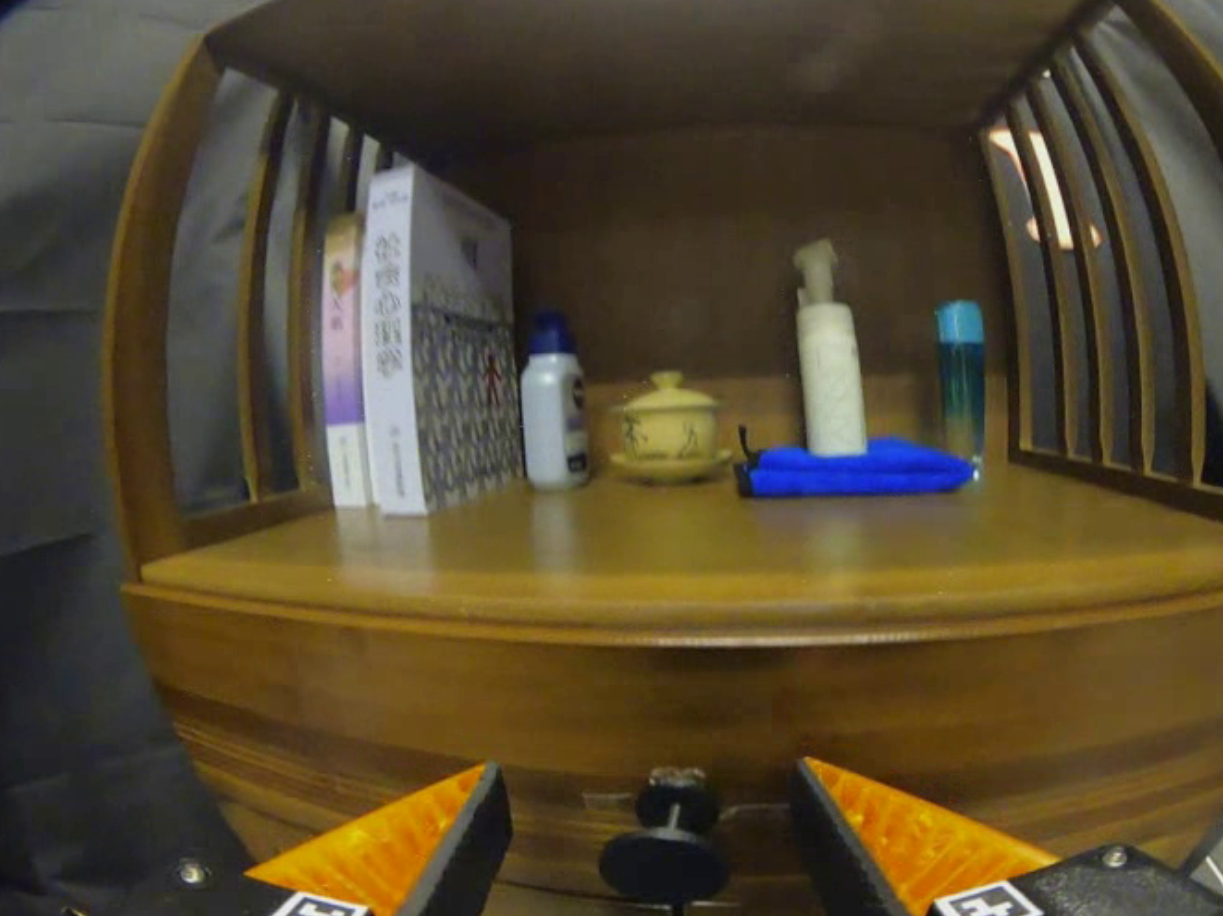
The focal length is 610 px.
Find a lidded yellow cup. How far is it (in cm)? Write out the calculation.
Position in the image: (667, 426)
Opposite edges: (615, 427), (718, 427)
Span in the image = 718 - 615 = 103 px
Real span: about 6.8 cm
Distance from the camera = focal length * real span / span in the image = 610 * 6.8 / 103 = 40.3 cm
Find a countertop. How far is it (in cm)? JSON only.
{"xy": [735, 557], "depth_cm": 22.6}
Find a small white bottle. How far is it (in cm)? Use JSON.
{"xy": [554, 404], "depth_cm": 38.5}
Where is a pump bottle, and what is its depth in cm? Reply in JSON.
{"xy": [827, 354], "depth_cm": 39.9}
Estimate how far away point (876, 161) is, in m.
0.42
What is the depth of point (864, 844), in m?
0.10
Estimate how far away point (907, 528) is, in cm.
25.2
